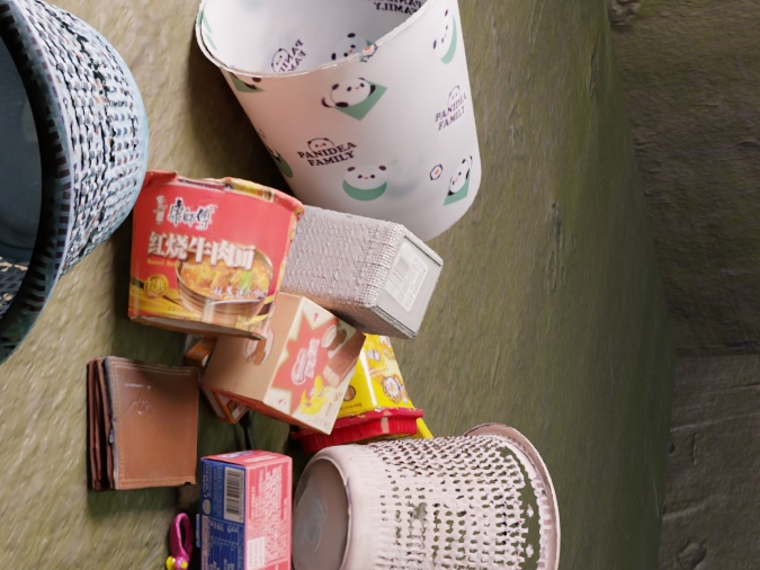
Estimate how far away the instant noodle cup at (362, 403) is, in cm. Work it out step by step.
Endpoints: (291, 434), (429, 434)
Actual size: about 14.0 cm
Size in the image = 429 - 291 = 138 px
Focal length: about 1030 px
Depth = focal length * actual size / size in the image = 1030 * 14.0 / 138 = 104.5 cm
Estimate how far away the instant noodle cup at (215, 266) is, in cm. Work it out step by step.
Endpoints: (132, 212), (303, 212)
Actual size: about 13.2 cm
Size in the image = 303 - 132 = 171 px
Depth = focal length * actual size / size in the image = 1030 * 13.2 / 171 = 79.5 cm
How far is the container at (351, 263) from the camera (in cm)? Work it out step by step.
Endpoints: (290, 247), (433, 294)
Actual size: about 12.9 cm
Size in the image = sqrt((433 - 290)^2 + (294 - 247)^2) = 151 px
Depth = focal length * actual size / size in the image = 1030 * 12.9 / 151 = 88.0 cm
